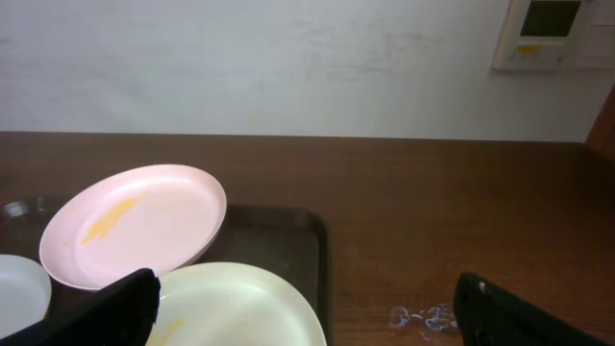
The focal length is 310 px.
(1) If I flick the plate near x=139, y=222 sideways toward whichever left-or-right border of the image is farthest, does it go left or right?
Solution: right
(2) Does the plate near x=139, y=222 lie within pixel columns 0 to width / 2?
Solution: yes
